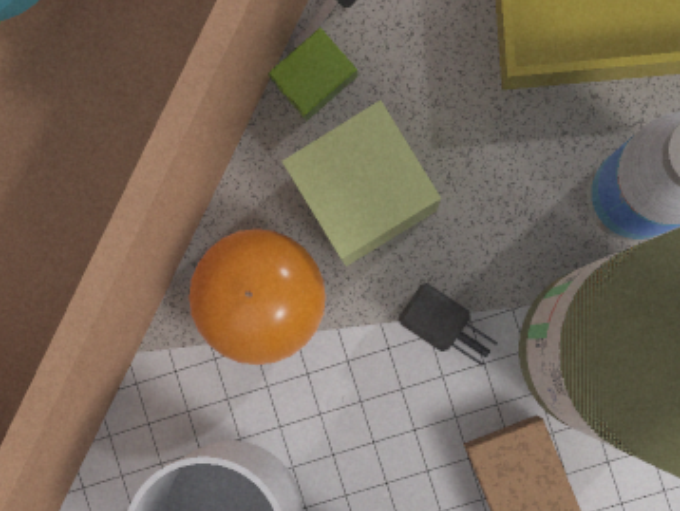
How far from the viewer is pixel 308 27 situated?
643 mm

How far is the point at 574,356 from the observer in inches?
17.11

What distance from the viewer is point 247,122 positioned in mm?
642

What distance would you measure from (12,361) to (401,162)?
23.8 centimetres

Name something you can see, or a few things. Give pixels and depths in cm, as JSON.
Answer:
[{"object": "cube", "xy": [363, 183], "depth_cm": 58.2}, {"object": "bottle", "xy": [667, 175], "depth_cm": 50.2}]

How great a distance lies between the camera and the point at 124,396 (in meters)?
0.636

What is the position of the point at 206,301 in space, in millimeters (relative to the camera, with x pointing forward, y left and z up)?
(580, 65, -22)

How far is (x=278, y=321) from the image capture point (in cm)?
57.6

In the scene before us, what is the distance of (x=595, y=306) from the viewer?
1.335 feet

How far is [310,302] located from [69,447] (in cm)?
14.1

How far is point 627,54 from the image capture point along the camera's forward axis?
0.634m

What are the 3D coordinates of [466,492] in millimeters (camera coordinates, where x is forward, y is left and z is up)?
(625, -66, -125)

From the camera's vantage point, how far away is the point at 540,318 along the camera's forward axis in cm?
55.6
